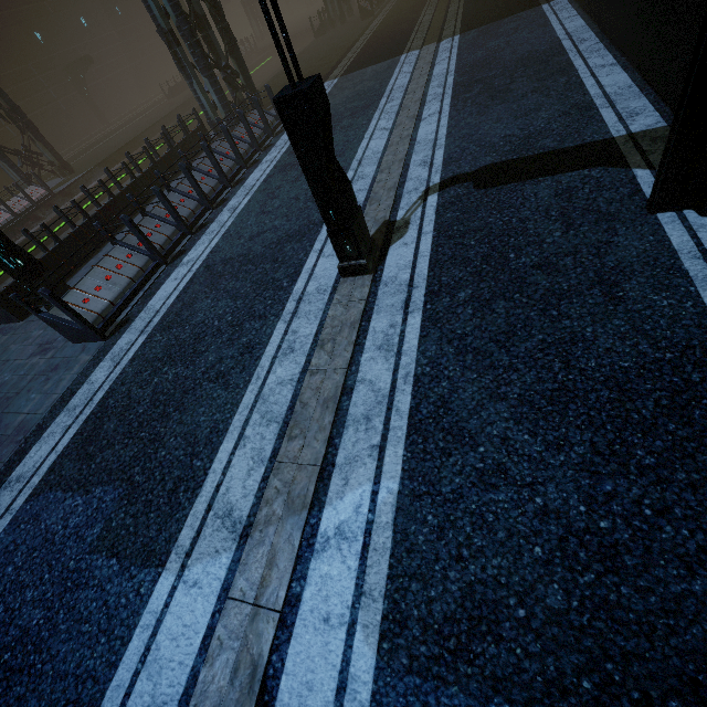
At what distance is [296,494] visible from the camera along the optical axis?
3.53 m

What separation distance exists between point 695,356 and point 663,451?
1.05 m

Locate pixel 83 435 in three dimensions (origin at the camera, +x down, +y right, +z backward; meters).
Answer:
(1.21, -3.99, -5.22)

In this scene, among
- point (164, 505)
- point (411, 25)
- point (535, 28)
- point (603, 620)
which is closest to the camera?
point (603, 620)

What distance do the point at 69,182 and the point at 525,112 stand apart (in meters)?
24.1

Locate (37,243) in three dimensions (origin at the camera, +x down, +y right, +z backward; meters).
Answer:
(-3.09, -8.91, -9.95)

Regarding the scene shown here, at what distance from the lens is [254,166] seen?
11.1 meters

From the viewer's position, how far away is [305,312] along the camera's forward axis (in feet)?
17.8

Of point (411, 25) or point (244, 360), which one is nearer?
point (244, 360)

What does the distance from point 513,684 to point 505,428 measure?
1813 millimetres

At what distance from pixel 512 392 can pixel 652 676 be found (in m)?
2.10

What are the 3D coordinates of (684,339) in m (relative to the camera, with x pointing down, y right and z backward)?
(-0.13, 3.11, -3.32)

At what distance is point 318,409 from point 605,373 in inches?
116

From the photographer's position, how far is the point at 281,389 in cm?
456

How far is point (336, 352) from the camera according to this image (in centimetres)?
463

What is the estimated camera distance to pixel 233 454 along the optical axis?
13.5ft

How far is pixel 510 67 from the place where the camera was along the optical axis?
9.45m

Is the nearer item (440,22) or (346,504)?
(346,504)

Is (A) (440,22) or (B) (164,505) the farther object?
(A) (440,22)

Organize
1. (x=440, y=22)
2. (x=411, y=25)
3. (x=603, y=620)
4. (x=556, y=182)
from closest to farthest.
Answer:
(x=603, y=620) → (x=556, y=182) → (x=440, y=22) → (x=411, y=25)

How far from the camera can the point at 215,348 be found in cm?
557

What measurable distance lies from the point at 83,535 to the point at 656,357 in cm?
632

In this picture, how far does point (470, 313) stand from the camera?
4367 mm
